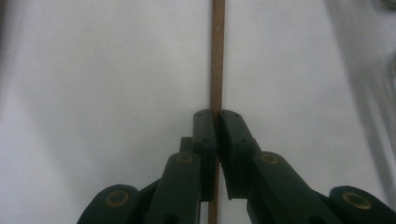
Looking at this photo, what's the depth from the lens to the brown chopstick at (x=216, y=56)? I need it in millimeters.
That's 103 millimeters.
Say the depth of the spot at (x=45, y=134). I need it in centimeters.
It's roughly 10.7 centimeters from the lens.
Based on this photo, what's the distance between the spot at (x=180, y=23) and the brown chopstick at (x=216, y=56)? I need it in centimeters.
Close to 2.4 centimeters.
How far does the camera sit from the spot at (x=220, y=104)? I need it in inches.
4.1 inches from the camera.
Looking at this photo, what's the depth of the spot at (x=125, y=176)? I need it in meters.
Roughly 0.111 meters from the viewpoint.
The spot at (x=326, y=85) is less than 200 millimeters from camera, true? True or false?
True
